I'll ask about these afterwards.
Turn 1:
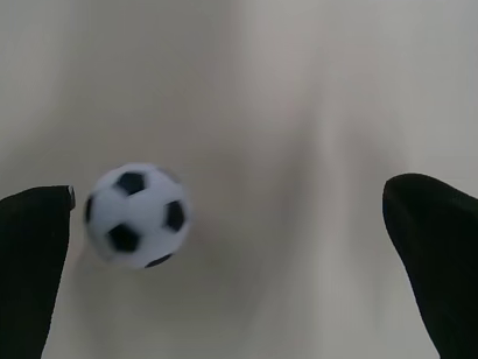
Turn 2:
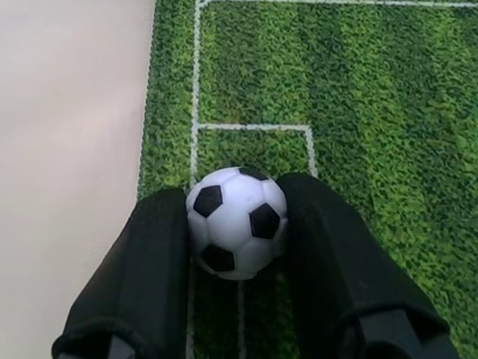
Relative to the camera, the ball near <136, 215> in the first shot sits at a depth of 9.1 centimeters.
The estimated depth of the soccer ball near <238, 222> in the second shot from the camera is 8.2 centimeters.
